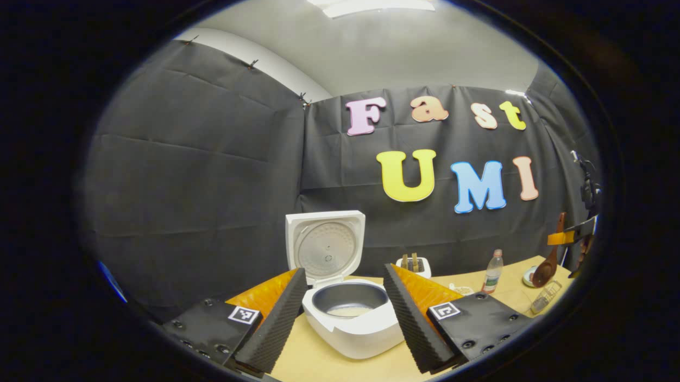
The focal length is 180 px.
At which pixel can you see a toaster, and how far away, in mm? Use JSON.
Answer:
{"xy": [415, 265], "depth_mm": 551}

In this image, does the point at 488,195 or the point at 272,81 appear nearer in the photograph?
the point at 488,195

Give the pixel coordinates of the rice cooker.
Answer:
(352,320)

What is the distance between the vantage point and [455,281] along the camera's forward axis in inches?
24.16

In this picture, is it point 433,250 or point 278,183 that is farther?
point 278,183

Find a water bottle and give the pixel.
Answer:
(492, 272)

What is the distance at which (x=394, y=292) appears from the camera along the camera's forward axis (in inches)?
4.14

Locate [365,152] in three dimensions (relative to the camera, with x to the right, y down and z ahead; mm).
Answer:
(160, -276, 1067)

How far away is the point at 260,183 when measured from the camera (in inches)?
37.28

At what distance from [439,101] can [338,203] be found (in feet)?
3.423

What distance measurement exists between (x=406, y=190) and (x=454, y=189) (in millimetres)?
283

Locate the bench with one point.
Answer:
(317,364)

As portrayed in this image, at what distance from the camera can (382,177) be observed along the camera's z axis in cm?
99.4

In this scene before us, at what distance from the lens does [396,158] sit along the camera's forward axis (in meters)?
0.976

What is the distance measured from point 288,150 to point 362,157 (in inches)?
20.88

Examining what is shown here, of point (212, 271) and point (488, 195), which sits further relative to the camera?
point (488, 195)

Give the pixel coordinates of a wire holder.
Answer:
(541, 300)

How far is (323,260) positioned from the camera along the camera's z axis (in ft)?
1.694

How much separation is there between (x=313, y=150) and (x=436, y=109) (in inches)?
36.98

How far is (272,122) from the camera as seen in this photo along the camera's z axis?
1048 millimetres

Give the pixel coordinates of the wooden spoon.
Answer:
[548,263]

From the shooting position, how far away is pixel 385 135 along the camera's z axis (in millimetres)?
1016

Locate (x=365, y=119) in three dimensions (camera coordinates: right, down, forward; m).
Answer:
(0.178, -0.565, 1.106)
